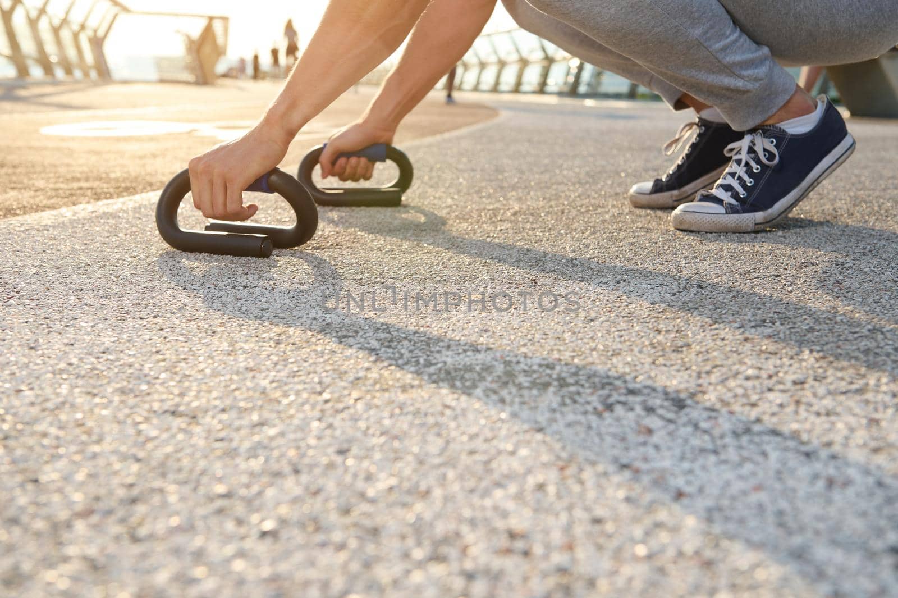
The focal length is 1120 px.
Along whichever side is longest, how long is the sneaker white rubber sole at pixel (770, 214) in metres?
approximately 0.26 metres
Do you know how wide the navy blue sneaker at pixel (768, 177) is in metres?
approximately 0.12 metres
